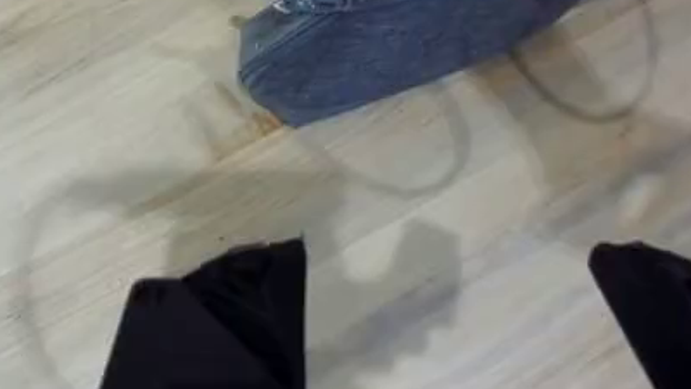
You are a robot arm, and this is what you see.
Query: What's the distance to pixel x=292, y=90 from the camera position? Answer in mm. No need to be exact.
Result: Roughly 377 mm
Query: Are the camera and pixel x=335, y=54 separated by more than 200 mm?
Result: Yep
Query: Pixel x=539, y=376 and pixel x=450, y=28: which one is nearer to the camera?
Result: Pixel x=450, y=28
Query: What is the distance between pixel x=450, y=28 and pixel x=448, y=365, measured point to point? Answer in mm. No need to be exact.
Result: Roughly 220 mm
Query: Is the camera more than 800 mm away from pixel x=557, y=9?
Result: Nope
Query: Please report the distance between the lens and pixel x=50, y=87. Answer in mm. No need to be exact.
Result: Roughly 384 mm
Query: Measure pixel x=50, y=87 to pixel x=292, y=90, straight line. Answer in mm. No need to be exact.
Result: Roughly 152 mm
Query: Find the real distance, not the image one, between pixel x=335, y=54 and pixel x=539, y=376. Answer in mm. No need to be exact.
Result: Roughly 262 mm
